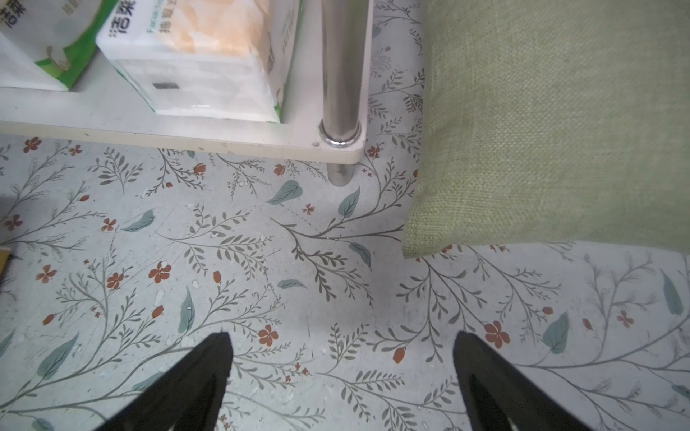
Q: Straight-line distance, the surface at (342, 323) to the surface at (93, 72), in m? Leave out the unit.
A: 0.272
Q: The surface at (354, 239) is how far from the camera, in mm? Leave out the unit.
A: 218
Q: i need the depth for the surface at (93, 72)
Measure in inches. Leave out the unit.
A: 7.6
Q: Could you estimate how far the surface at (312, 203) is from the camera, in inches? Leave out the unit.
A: 9.0
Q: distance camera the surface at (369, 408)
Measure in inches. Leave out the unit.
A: 6.9
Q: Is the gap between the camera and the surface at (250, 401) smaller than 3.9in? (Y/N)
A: N
